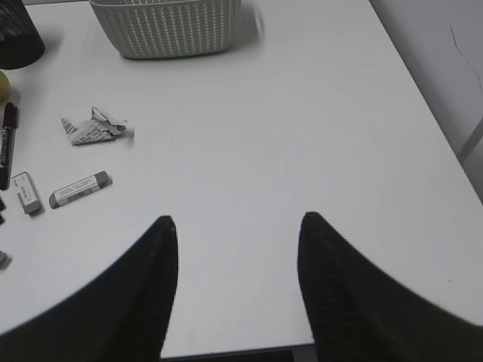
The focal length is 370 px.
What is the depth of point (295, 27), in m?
0.573
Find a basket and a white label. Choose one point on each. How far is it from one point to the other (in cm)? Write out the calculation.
Basket: at (146, 29), depth ≈ 49.0 cm
White label: at (23, 184), depth ≈ 39.4 cm
Difference across the image ≈ 22.5 cm
Depth difference = 49.0 − 39.4 = 9.6 cm
Total distance = √(difference across the image² + depth difference²) = √(22.5² + 9.6²) = 24.5 cm
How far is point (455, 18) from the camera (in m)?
0.477
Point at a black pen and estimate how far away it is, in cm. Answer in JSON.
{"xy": [10, 109], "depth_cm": 46.7}
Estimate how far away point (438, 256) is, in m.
0.348
